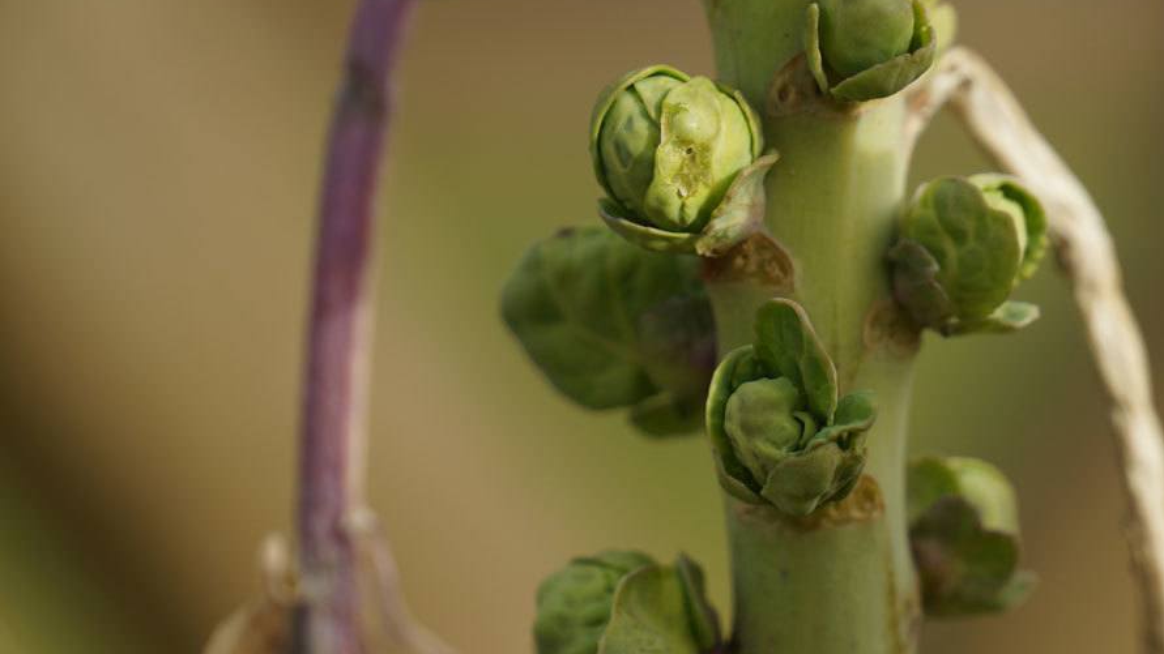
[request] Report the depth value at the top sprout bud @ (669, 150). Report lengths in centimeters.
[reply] 32.3 centimeters from the camera.
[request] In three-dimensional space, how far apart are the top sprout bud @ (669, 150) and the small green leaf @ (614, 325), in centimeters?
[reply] About 7.0 centimeters, straight-line.
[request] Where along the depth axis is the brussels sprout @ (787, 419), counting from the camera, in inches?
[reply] It's roughly 12.9 inches from the lens.
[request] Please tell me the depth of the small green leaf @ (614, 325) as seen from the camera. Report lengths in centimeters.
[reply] I'd estimate 38.7 centimeters.
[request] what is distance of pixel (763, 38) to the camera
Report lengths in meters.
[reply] Pixel (763, 38) sits about 0.345 meters away.
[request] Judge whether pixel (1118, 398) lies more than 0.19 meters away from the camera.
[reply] yes
